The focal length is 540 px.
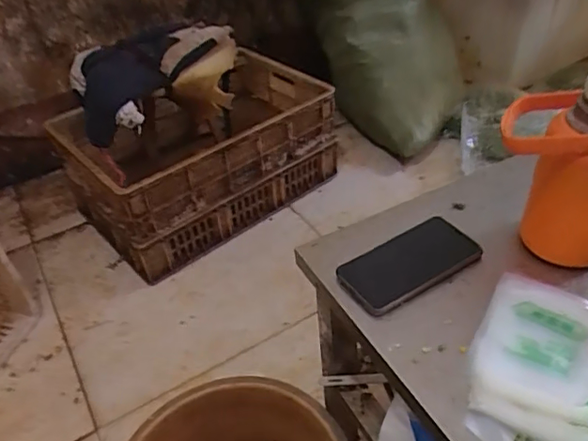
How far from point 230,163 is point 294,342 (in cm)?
45.2

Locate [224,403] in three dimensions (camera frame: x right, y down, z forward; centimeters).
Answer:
(-11.4, 30.4, 89.7)

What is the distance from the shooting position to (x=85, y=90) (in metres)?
1.274

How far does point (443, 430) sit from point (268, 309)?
777 millimetres

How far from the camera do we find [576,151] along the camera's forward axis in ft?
1.612

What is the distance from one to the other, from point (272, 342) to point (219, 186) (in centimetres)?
40.8

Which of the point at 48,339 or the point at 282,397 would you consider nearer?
the point at 282,397

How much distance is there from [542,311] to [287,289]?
0.778m

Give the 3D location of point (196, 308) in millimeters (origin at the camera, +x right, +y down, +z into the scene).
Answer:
(-220, 199, 1230)

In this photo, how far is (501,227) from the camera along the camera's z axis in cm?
64.3

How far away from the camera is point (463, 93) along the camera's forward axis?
1.767 metres

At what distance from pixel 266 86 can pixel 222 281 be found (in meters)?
0.718

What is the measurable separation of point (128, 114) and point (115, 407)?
0.564m

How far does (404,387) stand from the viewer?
0.489 metres

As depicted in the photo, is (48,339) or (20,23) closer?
(48,339)

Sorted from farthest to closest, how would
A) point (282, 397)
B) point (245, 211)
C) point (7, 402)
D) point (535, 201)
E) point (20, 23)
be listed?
1. point (20, 23)
2. point (245, 211)
3. point (7, 402)
4. point (282, 397)
5. point (535, 201)

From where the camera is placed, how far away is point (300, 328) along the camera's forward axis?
1120 millimetres

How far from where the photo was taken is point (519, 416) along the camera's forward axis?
0.442 m

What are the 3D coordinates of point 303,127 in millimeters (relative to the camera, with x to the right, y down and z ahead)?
(28, -261, 1498)

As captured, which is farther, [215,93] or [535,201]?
[215,93]

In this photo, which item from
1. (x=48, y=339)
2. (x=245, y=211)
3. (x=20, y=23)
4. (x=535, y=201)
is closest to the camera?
(x=535, y=201)

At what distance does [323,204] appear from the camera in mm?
1552

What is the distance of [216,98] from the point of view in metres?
1.216
